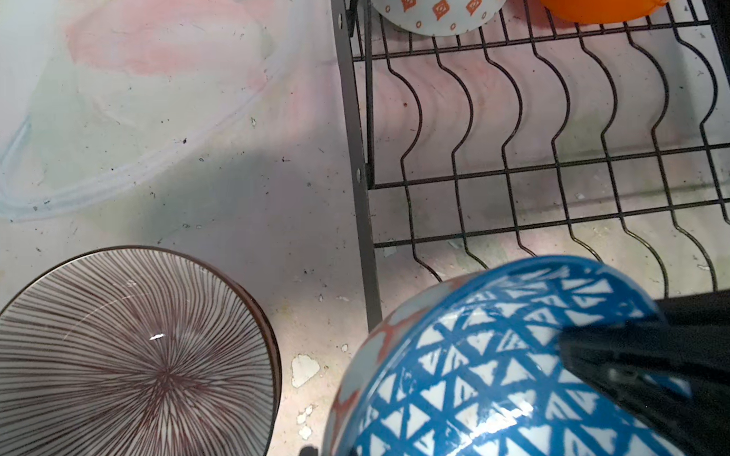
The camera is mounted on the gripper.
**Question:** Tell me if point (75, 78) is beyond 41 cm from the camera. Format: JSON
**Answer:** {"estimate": false}

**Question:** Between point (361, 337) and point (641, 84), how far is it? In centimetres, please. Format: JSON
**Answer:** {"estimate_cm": 27.3}

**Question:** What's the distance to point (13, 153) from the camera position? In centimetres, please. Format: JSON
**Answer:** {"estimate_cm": 24.4}

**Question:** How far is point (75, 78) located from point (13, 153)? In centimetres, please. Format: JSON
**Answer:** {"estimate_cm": 7.0}

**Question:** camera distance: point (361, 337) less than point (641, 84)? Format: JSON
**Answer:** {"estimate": true}

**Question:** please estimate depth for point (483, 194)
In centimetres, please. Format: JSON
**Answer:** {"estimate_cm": 27.1}

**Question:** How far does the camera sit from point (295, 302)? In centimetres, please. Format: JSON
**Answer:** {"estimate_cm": 24.3}

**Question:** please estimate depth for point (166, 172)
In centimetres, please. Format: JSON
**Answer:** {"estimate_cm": 25.4}

